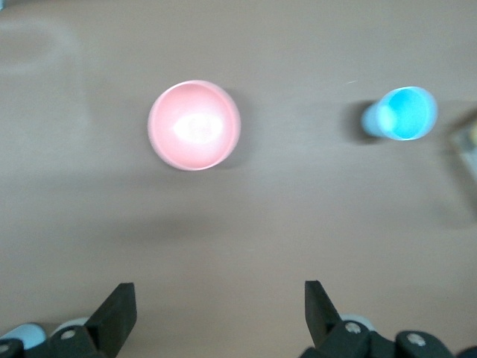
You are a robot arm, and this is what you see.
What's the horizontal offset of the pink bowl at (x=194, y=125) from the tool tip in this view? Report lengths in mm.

Left: 62 millimeters.

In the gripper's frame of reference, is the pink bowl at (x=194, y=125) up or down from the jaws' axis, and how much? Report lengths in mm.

Up: 113 millimeters.

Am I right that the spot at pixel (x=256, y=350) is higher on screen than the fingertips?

No.

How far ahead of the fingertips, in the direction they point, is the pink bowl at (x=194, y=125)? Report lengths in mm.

Around 336 millimeters.

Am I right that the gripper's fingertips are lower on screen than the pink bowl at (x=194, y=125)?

Yes.

